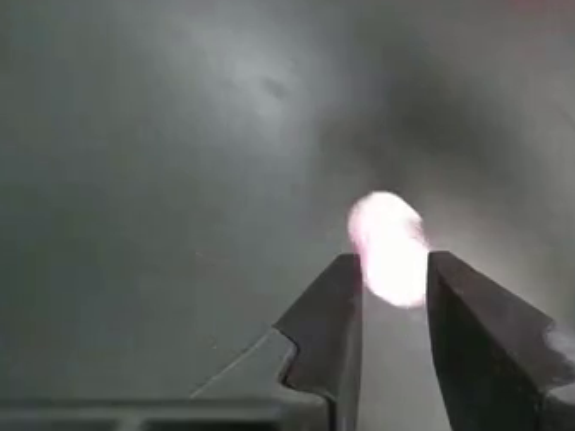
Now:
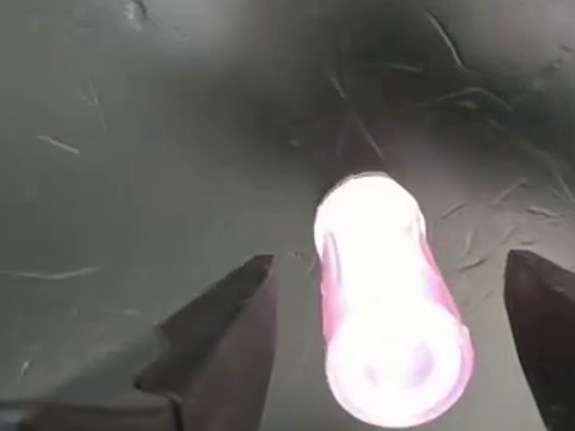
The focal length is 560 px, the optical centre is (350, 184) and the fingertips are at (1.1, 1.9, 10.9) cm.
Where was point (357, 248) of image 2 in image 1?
[377, 239]
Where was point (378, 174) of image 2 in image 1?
[389, 192]
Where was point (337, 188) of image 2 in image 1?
[363, 198]
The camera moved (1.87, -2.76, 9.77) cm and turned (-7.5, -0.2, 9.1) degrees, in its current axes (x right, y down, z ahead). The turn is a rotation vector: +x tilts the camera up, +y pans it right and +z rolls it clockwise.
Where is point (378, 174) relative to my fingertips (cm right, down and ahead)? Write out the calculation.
Match in image 1: (389, 192)
Lens distortion: small
With the camera's turn undone = (389, 192) rotated by (7.5, 0.2, -9.1) degrees = (386, 112)
Parallax in y = 112 − 174 = -62 px
Pixels from centre = 112 − 184 = -72 px
Depth = (focal length × move down − pixels from centre × move ahead) / parallax = (560 × (-2.76) − (-72) × 9.77) / (-62) = (-1545.6 − (-703.44)) / (-62) = -842.16 / (-62) = 13.6 cm
Right of the camera = (x − centre x) × depth / focal length = (378 − 350) × 13.6 / 560 = 0.7 cm
Down from the camera = (y − centre y) × depth / focal length = (174 − 184) × 13.6 / 560 = -0.2 cm
Offset = (right, down, depth) − fingertips = (0.7, -0.2, 13.6) − (1.1, 1.9, 10.9) = (-0.4, -2.1, 2.7) cm
Would closing now pinch that exact spot? no
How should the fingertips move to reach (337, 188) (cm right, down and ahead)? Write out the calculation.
Match in image 1: (363, 198)
Lens distortion: small
With the camera's turn undone = (363, 198) rotated by (7.5, 0.2, -9.1) degrees = (361, 122)
Parallax in y = 122 − 188 = -66 px
Pixels from centre = 122 − 184 = -62 px
Depth = (focal length × move down − pixels from centre × move ahead) / parallax = (560 × (-2.76) − (-62) × 9.77) / (-66) = (-1545.6 − (-605.74)) / (-66) = -939.86 / (-66) = 14.2 cm
Right of the camera = (x − centre x) × depth / focal length = (337 − 350) × 14.2 / 560 = -0.3 cm
Down from the camera = (y − centre y) × depth / focal length = (188 − 184) × 14.2 / 560 = 0.1 cm
Offset = (right, down, depth) − fingertips = (-0.3, 0.1, 14.2) − (1.1, 1.9, 10.9) = (-1.4, -1.8, 3.3) cm
Would closing now pinch that exact spot? no
